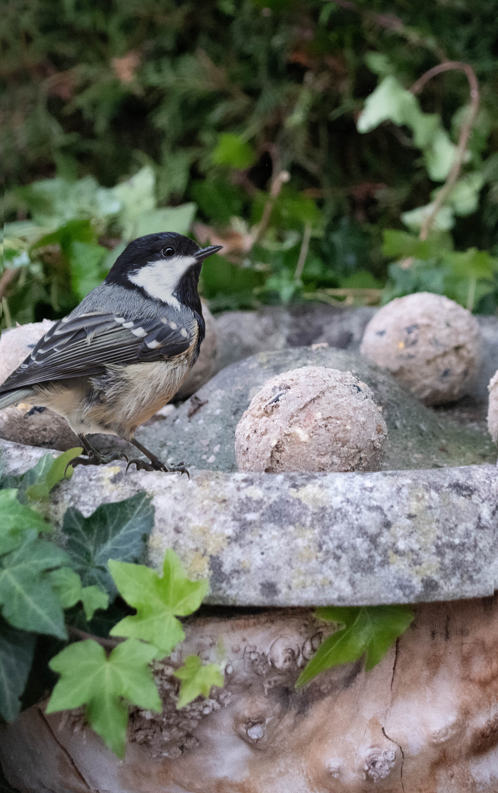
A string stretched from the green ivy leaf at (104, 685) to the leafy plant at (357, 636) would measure 9.3 cm.
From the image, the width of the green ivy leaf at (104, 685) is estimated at 4.0 cm.
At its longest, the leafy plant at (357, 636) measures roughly 5.0 cm.
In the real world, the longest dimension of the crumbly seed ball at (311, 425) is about 5.8 cm.
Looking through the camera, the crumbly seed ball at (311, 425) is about 38.1 cm away.
